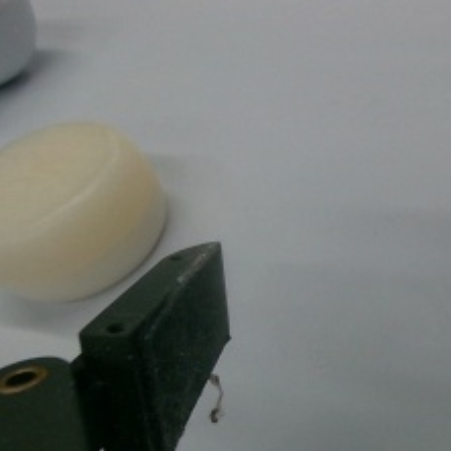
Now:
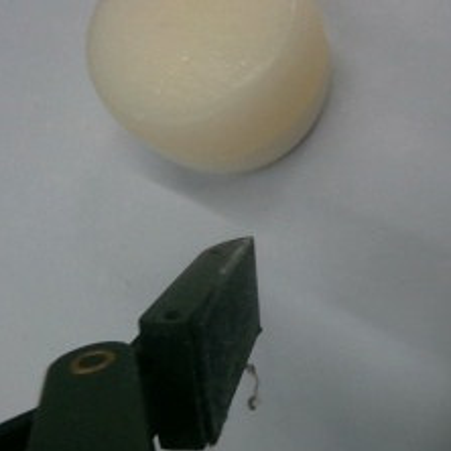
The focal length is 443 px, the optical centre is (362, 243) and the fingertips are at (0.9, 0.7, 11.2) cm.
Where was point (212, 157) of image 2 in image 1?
[49, 275]
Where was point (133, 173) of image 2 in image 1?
out of view
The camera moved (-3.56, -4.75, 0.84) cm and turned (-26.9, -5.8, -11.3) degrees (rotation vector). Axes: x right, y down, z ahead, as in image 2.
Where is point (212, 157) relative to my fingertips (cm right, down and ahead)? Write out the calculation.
In image 1: (49, 275)
Lens distortion: small
Without the rotation = (49, 275) rotated by (26.9, 5.8, 11.3) degrees = (103, 0)
Disparity in y = 0 - 157 = -157 px
Pixels from centre = 0 - 243 = -243 px
Depth = (focal length * move down - pixels from centre * move ahead) / disparity = (443 * (-4.75) - (-243) * 0.84) / (-157) = (-2104.25 - (-204.12)) / (-157) = -1900.13 / (-157) = 12.1 cm
Right of the camera = (x - centre x) * depth / focal length = (212 - 362) * 12.1 / 443 = -4.1 cm
Down from the camera = (y - centre y) * depth / focal length = (157 - 243) * 12.1 / 443 = -2.3 cm
From the fingertips = (right, down, depth) - fingertips = (-4.1, -2.3, 12.1) - (0.9, 0.7, 11.2) = (-5.0, -3.0, 0.9) cm
Would the fingertips close on that exact spot? no
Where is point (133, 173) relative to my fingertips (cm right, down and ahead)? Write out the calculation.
In image 1: out of view, so can't triangulate
Depth by eye ≈ 14.8 cm
Right of the camera = (x - centre x) * depth / focal length = (133 - 362) * 14.8 / 443 = -7.7 cm
Down from the camera = (y - centre y) * depth / focal length = (173 - 243) * 14.8 / 443 = -2.3 cm
From the fingertips = (right, down, depth) - fingertips = (-7.7, -2.3, 14.8) - (0.9, 0.7, 11.2) = (-8.6, -3.0, 3.6) cm
Would the fingertips close on that exact spot? no
